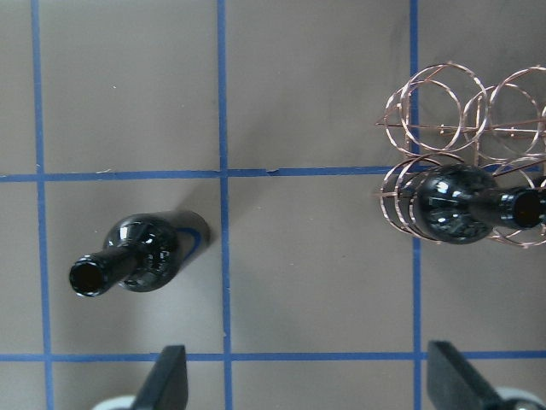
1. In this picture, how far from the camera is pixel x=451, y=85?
496 millimetres
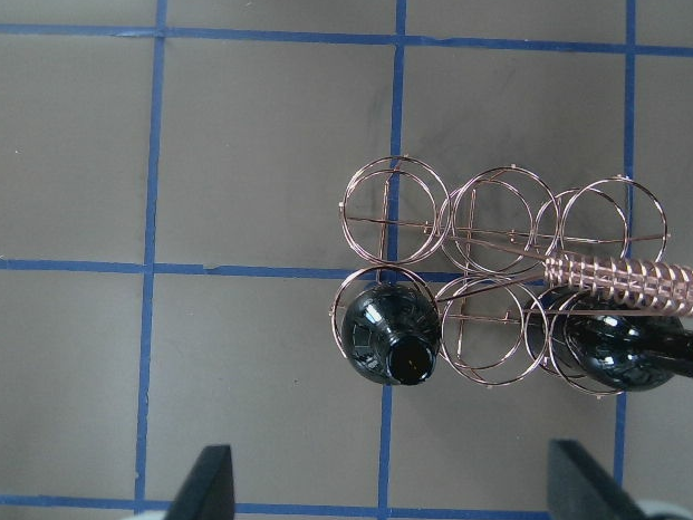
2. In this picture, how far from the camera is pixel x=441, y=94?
523 millimetres
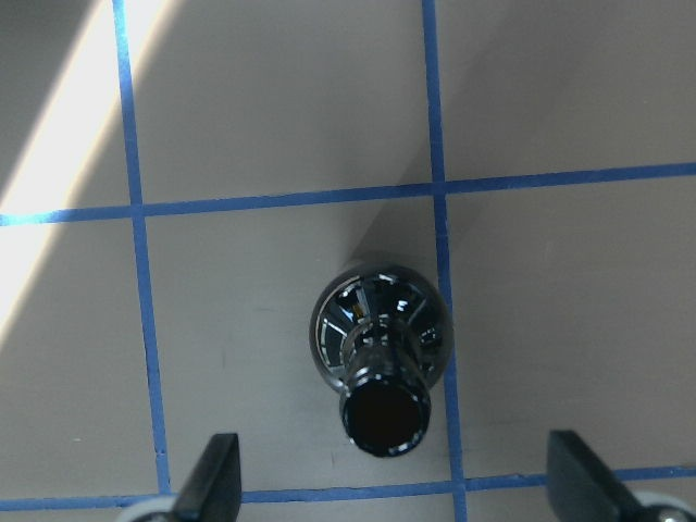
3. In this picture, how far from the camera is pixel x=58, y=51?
395 millimetres
